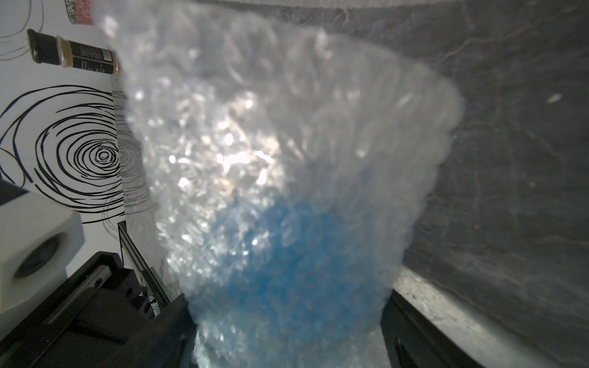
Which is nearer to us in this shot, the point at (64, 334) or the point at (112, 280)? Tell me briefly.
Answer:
The nearer one is the point at (64, 334).
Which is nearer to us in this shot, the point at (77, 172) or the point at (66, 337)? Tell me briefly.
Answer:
The nearer one is the point at (66, 337).
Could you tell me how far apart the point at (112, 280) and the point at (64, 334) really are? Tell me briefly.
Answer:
Close to 5.1 cm.
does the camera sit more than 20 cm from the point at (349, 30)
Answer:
no
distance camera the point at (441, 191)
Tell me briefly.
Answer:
Maybe 9.4 cm.
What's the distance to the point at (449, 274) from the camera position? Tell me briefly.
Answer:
9.7 cm from the camera.
